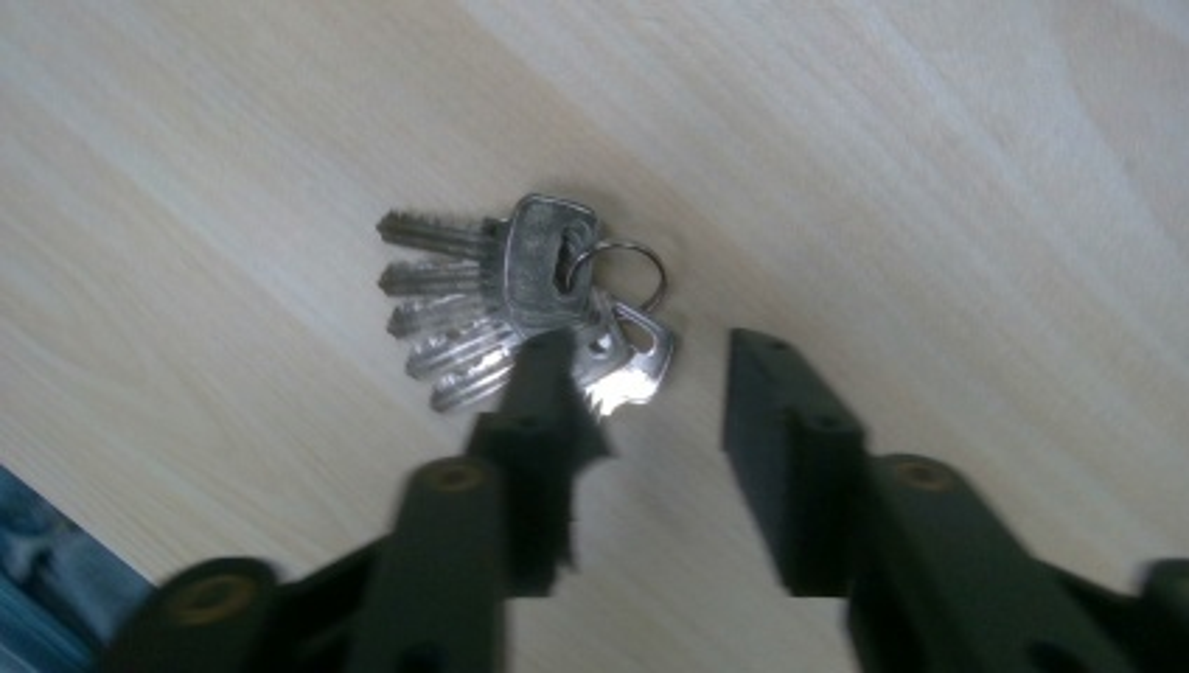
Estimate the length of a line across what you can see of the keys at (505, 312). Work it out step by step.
Actual size: about 6.7 cm
Opposite edges: (387, 327), (663, 293)
Apparent size = sqrt((663 - 387)^2 + (327 - 293)^2) = 278 px
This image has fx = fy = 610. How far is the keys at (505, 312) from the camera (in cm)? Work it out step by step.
Distance from the camera = focal length * actual size / apparent size = 610 * 6.7 / 278 = 14.7 cm
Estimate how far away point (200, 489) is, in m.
0.17
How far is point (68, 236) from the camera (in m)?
0.16
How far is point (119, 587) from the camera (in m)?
0.19
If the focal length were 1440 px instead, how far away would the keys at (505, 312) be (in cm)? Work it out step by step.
Distance from the camera = focal length * actual size / apparent size = 1440 * 6.7 / 278 = 34.7 cm
